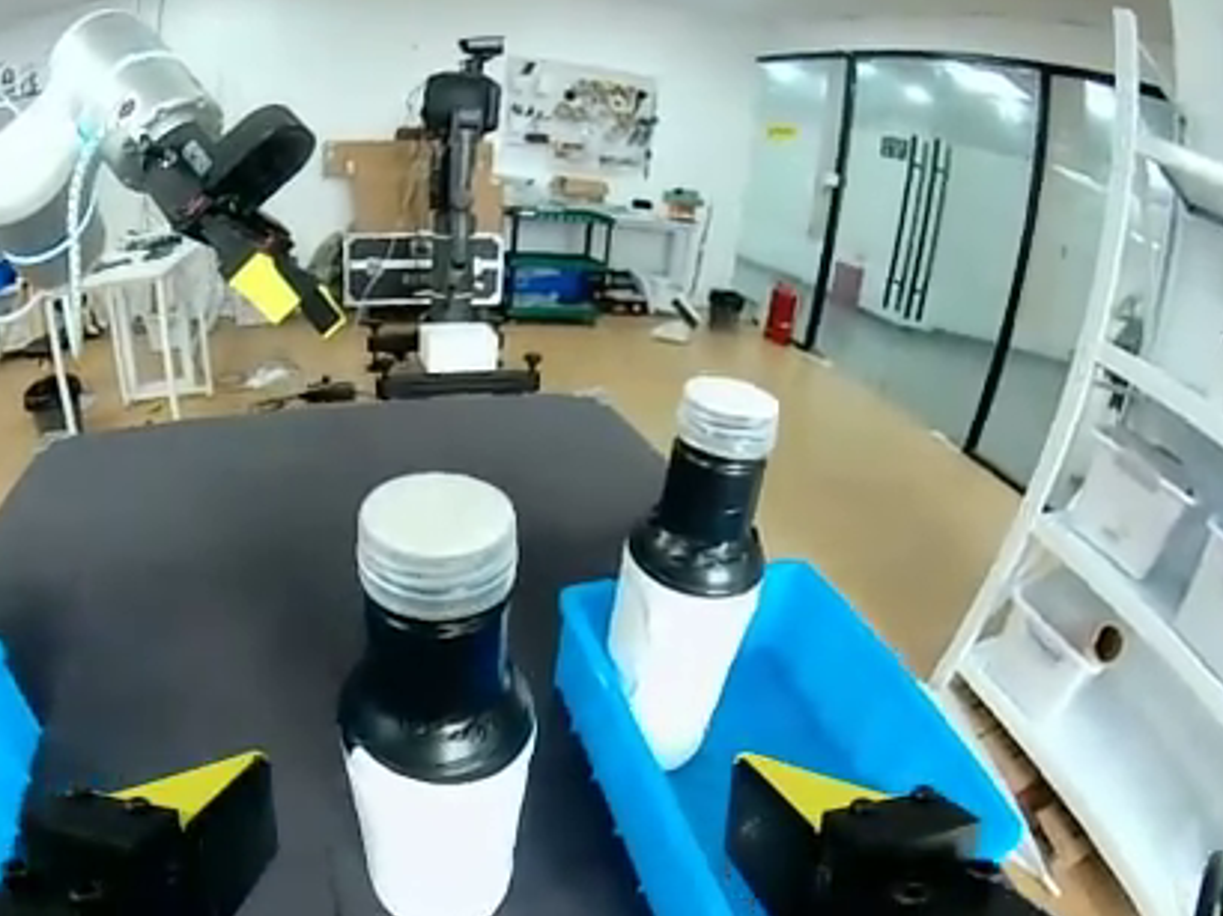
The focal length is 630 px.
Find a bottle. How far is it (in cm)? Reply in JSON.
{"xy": [434, 705], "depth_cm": 16.5}
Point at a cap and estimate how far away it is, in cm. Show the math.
Location: (434, 532)
Edge pixels: (359, 546), (514, 546)
Span in pixels = 514 - 359 = 155 px
Actual span ~ 3.7 cm
Depth = focal length * actual span / span in pixels = 630 * 3.7 / 155 = 15.0 cm
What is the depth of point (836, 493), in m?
2.296
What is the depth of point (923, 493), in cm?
237.3
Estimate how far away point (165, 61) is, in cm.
31.5
